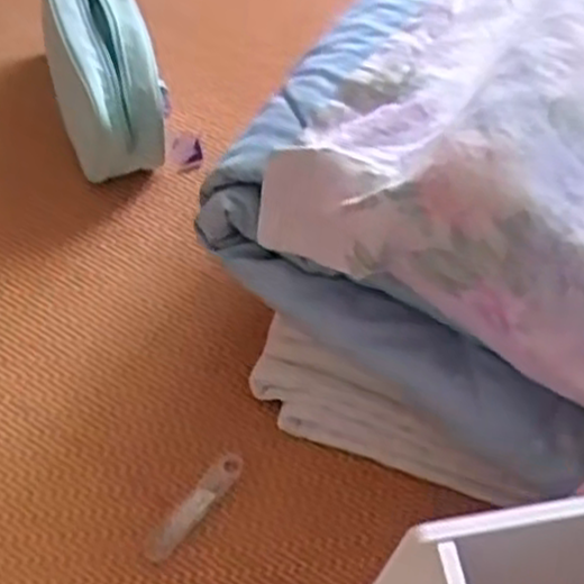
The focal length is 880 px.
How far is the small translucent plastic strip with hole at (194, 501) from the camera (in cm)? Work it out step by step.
Edge pixels: (238, 456), (150, 560)
Actual span ≈ 9.2 cm
Apparent span = √((238 - 150)² + (560 - 456)²) = 136 px
Depth = focal length · actual span / apparent span = 880 · 9.2 / 136 = 59.5 cm
